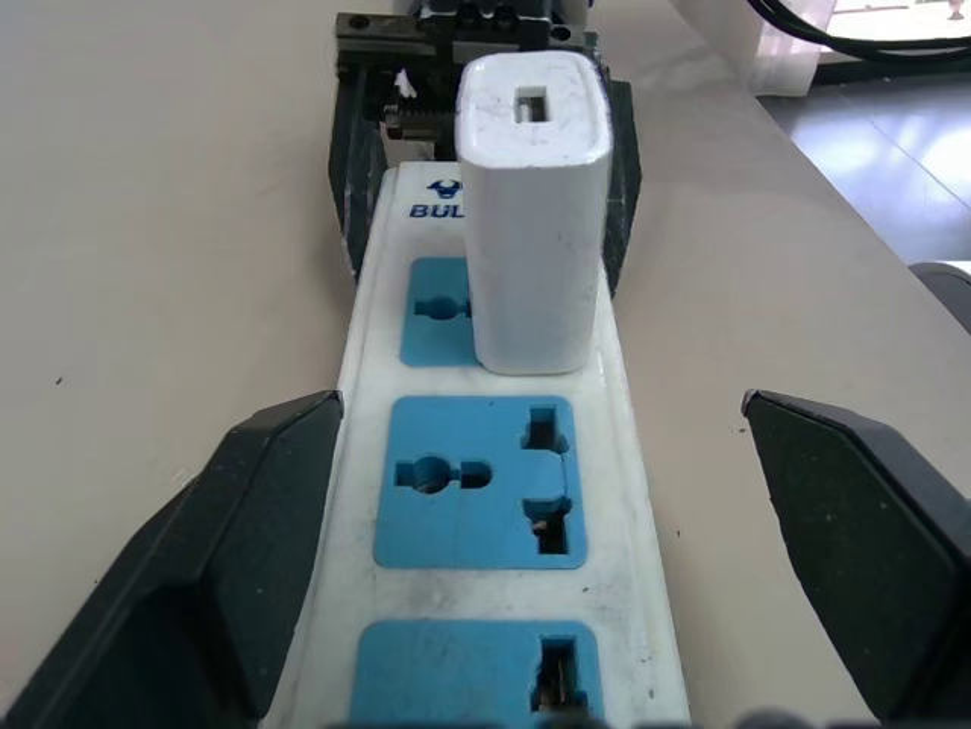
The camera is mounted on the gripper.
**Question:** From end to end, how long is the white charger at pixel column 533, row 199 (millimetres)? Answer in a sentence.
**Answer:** In real life, the white charger at pixel column 533, row 199 is about 58 millimetres long.

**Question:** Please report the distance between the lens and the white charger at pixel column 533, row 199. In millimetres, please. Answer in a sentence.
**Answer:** The depth of the white charger at pixel column 533, row 199 is 89 millimetres.

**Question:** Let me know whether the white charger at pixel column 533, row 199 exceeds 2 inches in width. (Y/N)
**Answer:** N

